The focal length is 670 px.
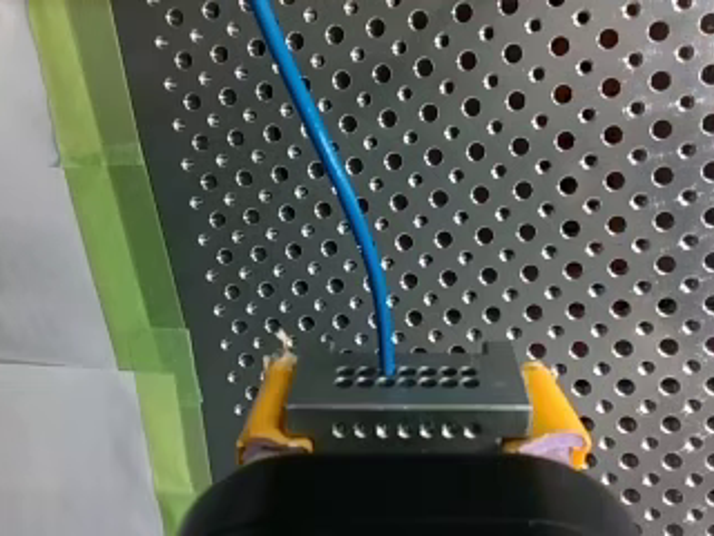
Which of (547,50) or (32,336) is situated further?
(32,336)

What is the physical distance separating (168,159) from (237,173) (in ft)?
0.130

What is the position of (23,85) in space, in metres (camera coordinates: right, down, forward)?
(-0.178, -0.097, 0.376)

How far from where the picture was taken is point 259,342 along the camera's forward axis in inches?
14.84

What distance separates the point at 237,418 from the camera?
0.392 meters

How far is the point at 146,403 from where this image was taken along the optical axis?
0.409 metres

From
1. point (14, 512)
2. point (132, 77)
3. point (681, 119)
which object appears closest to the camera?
point (681, 119)

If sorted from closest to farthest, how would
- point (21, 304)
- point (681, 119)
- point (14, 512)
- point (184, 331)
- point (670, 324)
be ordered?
1. point (681, 119)
2. point (670, 324)
3. point (184, 331)
4. point (21, 304)
5. point (14, 512)

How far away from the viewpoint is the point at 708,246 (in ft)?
0.958

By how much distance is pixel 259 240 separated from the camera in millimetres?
357

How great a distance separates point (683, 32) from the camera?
0.898 ft

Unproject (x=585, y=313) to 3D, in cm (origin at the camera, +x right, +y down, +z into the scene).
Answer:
(10.9, 2.2, 31.5)

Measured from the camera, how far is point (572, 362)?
324 mm

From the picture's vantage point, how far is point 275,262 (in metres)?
0.358

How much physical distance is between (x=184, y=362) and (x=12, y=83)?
6.94 inches

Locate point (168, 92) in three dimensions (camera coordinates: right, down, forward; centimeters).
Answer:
(-9.5, -8.8, 35.0)

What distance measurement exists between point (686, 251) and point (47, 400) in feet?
1.248

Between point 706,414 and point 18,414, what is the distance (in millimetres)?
408

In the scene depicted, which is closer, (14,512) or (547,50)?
(547,50)

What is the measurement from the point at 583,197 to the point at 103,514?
0.363m

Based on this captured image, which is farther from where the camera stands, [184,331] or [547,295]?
[184,331]

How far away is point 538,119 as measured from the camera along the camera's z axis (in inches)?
11.92
